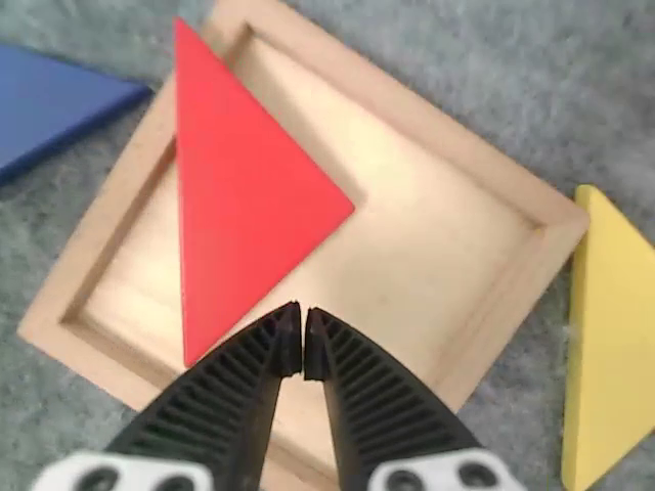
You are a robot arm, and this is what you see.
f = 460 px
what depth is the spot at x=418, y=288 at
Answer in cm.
Estimated at 14.6 cm.

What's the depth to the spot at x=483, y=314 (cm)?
14.6 cm or so.

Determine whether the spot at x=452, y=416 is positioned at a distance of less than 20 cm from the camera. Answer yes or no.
Yes

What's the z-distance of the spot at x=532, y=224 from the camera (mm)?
Around 140 mm.

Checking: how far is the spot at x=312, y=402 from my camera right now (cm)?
The camera is 15.0 cm from the spot at x=312, y=402.

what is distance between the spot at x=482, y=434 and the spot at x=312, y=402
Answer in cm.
Just about 5.6 cm.

